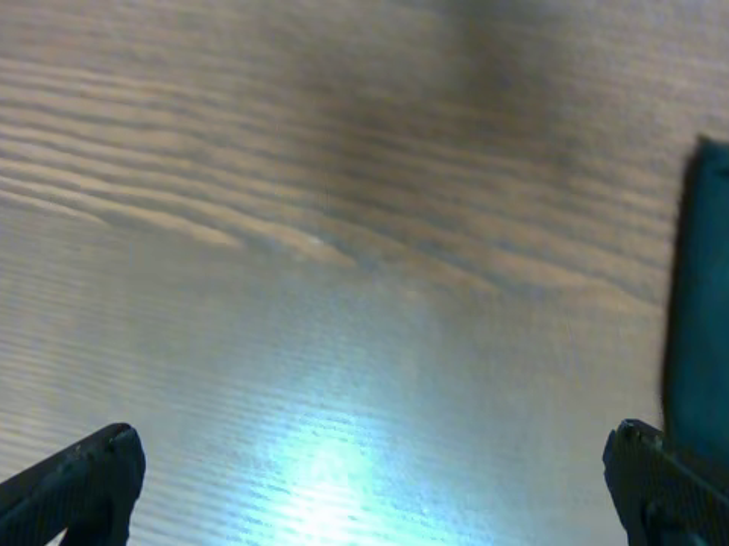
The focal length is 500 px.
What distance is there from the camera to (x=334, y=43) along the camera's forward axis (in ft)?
0.867

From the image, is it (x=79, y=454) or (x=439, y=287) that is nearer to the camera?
(x=79, y=454)

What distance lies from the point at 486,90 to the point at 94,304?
23.6cm

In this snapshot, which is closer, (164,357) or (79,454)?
(79,454)

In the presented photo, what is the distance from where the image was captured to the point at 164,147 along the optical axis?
10.49 inches

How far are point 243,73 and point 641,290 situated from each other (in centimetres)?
23.8

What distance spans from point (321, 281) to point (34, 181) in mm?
166

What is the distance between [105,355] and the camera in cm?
26.2

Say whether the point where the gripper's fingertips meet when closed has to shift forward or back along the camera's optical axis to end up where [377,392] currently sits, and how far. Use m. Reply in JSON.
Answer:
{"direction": "forward", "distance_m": 0.158}

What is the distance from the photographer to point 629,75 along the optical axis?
25.4cm

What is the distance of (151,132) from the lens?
0.267 meters

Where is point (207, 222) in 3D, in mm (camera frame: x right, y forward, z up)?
(-83, 263, 27)

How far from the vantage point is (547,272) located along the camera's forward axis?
251mm

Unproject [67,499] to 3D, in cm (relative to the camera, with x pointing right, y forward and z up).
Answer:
(-4.4, 7.4, -3.4)

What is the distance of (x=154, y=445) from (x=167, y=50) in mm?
211

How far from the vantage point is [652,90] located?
253 millimetres

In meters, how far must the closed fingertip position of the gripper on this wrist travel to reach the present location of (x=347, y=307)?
0.162

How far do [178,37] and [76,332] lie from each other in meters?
0.169

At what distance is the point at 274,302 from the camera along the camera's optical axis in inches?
10.17

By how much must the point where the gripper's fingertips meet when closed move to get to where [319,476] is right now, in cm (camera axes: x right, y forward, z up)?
(-2.4, 15.7, -7.1)

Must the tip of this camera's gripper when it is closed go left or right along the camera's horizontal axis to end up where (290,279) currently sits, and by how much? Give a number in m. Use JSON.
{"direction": "left", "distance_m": 0.040}

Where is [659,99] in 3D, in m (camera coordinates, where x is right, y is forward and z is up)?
(0.155, 0.253, 0.091)

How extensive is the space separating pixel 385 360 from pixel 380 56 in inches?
6.32

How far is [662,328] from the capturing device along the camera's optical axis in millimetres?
246
